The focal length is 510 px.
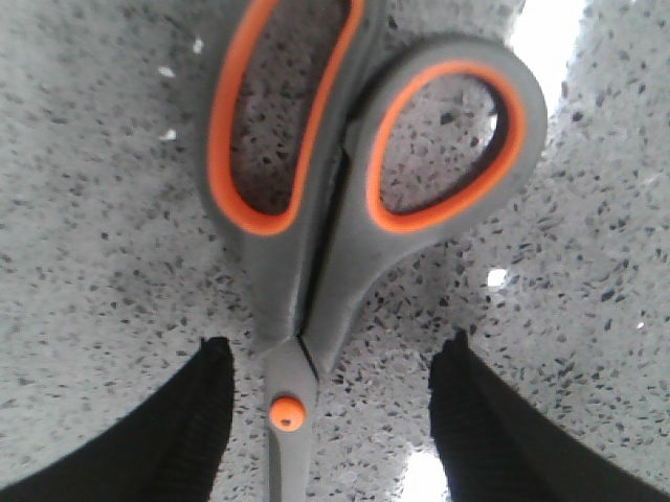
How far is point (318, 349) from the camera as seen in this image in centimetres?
14.2

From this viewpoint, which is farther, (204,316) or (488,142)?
(204,316)

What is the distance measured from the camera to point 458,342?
5.64 inches

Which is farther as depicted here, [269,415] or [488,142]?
[269,415]

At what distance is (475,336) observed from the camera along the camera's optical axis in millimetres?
143

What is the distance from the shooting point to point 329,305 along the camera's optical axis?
137 mm

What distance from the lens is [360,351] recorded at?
150 mm

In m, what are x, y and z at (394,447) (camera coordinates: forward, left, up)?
(0.162, -0.018, -0.068)

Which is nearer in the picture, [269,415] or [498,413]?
[498,413]

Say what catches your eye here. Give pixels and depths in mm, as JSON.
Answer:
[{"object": "scissors", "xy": [345, 200], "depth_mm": 126}]

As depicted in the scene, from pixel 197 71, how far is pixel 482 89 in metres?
0.066

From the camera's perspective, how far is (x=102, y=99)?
0.125m

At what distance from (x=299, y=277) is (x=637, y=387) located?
9.7 centimetres

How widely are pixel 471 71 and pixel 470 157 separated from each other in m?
0.020

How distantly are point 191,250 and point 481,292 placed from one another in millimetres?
79

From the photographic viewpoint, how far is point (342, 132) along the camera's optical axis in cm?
12.1

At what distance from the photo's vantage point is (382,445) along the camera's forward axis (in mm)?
162

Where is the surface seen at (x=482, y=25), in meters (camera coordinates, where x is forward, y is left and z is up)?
(0.112, -0.032, 0.044)
